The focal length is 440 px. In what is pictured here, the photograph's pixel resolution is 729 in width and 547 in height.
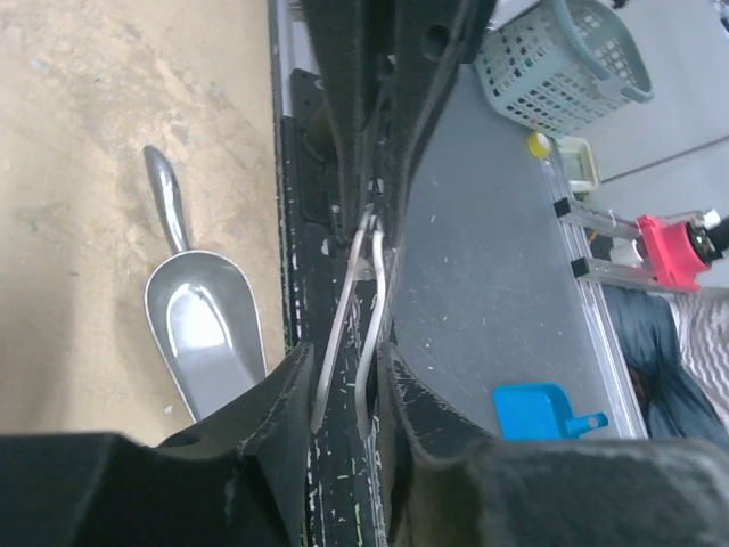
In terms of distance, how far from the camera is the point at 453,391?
0.489 metres

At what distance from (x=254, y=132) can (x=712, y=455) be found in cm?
48.5

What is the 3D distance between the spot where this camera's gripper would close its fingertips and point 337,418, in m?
0.274

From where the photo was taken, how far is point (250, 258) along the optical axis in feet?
1.348

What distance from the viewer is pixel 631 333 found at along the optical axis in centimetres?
100.2

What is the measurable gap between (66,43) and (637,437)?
2.850 feet

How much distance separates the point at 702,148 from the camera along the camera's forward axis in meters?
2.075

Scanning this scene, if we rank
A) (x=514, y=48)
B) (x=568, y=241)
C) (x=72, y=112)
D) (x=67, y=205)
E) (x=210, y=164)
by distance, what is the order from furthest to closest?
(x=568, y=241)
(x=514, y=48)
(x=210, y=164)
(x=72, y=112)
(x=67, y=205)

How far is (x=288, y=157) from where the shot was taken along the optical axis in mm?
467

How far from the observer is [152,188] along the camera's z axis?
1.119 ft

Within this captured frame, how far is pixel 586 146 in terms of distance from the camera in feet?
8.081

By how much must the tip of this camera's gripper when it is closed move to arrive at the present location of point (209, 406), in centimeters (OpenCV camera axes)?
(-11.0, 7.0, 17.5)

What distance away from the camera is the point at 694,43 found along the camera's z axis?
7.135 feet

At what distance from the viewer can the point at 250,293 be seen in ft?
1.165

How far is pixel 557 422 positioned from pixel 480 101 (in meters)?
0.524

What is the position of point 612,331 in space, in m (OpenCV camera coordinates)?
(0.412, 0.091, 0.748)

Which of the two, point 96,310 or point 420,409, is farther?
point 96,310

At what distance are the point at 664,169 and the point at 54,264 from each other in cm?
258.3

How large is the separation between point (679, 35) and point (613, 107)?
6.811 feet

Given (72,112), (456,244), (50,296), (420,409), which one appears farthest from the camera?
(456,244)

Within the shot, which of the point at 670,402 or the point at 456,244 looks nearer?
the point at 456,244

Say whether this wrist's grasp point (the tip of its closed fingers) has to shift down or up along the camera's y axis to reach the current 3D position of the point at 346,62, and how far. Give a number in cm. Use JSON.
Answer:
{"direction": "up", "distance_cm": 8.8}

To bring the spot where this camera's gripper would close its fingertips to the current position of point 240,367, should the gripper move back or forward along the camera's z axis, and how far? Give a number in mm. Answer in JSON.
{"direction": "forward", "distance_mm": 206}

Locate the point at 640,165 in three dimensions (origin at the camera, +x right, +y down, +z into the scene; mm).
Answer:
(1405, -579, 2280)

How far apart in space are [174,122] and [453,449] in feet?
1.422

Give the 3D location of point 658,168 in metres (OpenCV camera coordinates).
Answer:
(1.454, -0.550, 2.208)

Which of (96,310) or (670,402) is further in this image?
(670,402)
